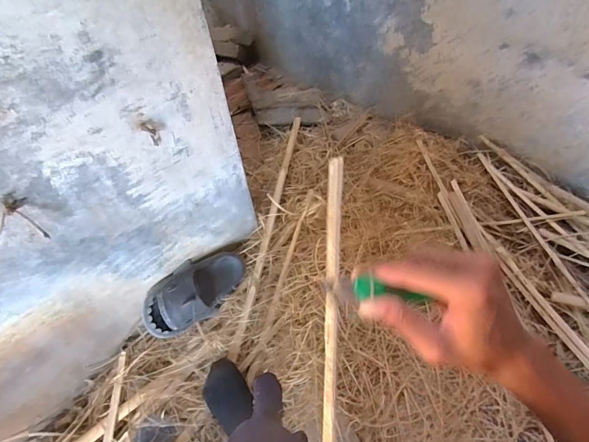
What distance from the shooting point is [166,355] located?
93.9cm

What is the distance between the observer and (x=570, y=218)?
971 millimetres

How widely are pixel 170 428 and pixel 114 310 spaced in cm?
28.9

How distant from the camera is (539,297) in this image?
892mm

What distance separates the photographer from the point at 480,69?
1092 millimetres

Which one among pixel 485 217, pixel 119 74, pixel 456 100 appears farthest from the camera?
pixel 456 100

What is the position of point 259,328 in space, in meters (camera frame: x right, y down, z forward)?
(-0.086, 0.263, 0.931)

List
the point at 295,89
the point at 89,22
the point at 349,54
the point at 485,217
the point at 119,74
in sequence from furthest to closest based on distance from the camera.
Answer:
the point at 295,89 → the point at 349,54 → the point at 485,217 → the point at 119,74 → the point at 89,22

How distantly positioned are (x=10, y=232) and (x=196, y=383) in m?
0.510

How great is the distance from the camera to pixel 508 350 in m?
0.279

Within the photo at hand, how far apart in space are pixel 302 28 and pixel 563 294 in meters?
1.247

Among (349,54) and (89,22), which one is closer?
(89,22)

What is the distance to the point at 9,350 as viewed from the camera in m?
0.722

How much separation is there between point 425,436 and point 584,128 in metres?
0.907

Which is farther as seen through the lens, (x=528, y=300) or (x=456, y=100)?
(x=456, y=100)

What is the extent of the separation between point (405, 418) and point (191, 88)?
0.802 meters

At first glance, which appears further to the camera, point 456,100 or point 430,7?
point 456,100

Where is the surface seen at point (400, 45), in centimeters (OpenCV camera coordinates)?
(34.9, -57.8, 123.8)

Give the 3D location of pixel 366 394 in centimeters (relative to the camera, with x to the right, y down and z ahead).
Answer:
(15.4, 37.4, 81.8)

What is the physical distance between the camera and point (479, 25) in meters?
1.025

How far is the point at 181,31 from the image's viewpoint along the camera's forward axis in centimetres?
62.7

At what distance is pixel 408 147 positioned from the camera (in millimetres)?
1178

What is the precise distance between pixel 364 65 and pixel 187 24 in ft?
3.081
